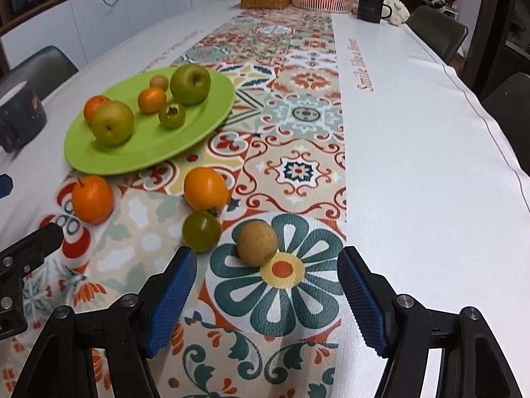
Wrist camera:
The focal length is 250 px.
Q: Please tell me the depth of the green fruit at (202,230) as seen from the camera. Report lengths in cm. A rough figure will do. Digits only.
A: 16
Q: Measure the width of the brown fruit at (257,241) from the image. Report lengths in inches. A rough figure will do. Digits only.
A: 1
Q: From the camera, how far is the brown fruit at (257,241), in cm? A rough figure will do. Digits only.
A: 15
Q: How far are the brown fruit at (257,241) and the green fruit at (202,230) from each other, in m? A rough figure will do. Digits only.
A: 0.04
